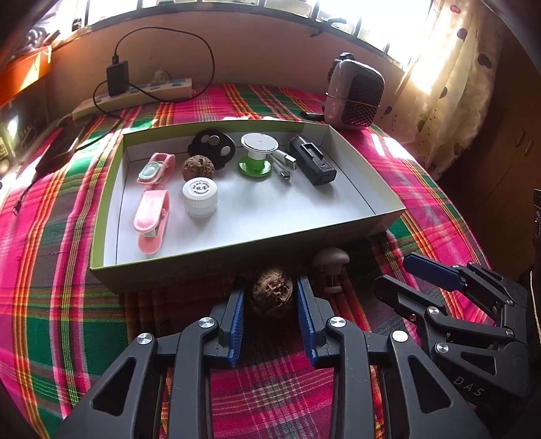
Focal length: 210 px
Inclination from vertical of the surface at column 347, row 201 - 89 degrees
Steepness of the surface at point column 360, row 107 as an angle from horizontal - 86 degrees
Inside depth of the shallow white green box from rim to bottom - 3.5 centimetres
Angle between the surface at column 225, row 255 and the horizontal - 90 degrees
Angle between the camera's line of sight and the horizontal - 49 degrees
